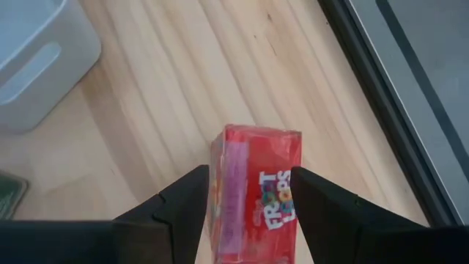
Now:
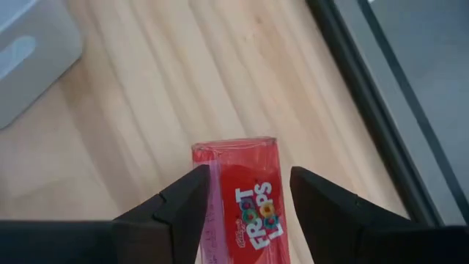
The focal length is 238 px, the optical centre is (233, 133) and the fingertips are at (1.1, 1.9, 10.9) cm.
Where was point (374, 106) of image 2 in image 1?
[386, 98]
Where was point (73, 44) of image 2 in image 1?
[92, 47]
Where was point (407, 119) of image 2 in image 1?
[420, 110]
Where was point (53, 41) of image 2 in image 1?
[75, 46]
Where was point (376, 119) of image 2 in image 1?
[387, 111]
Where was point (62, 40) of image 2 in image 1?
[83, 45]
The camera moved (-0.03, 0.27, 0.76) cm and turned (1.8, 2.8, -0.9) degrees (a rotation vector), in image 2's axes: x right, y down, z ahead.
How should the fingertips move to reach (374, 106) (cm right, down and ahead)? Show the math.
Same point in image 1: (386, 98)
Lens distortion: small
Without the rotation = (386, 98) rotated by (-1.8, -2.8, 0.9) degrees = (370, 109)
Parallax in x = 370 - 374 = -4 px, too small to triangulate
Depth ≈ 26.3 cm
Right of the camera ≈ 15.8 cm
Down from the camera ≈ -3.0 cm
From the fingertips = (right, down, depth) - fingertips = (15.8, -3.0, 26.3) - (1.1, 1.9, 10.9) = (14.7, -4.9, 15.4) cm
Between the fingers? no
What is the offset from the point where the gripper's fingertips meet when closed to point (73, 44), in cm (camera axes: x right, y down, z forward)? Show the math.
Same point in image 1: (92, 47)
Lens distortion: small
Without the rotation = (92, 47) rotated by (-1.8, -2.8, 0.9) degrees = (79, 51)
Parallax in y = 51 - 44 = 7 px, too small to triangulate
Depth ≈ 20.2 cm
Right of the camera ≈ -13.7 cm
Down from the camera ≈ -7.7 cm
From the fingertips = (right, down, depth) - fingertips = (-13.7, -7.7, 20.2) - (1.1, 1.9, 10.9) = (-14.8, -9.6, 9.3) cm
Between the fingers? no
